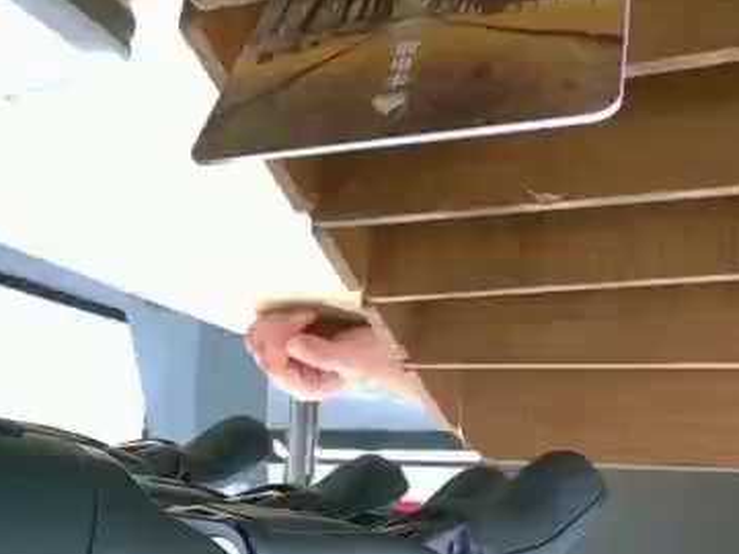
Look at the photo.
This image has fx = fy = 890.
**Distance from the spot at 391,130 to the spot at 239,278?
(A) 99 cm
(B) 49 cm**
B

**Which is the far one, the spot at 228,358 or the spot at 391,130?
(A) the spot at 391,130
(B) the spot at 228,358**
B

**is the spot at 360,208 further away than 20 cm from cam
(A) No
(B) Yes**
A

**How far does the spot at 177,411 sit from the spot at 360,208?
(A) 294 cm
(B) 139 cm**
B

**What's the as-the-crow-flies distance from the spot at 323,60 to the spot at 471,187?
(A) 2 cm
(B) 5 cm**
B

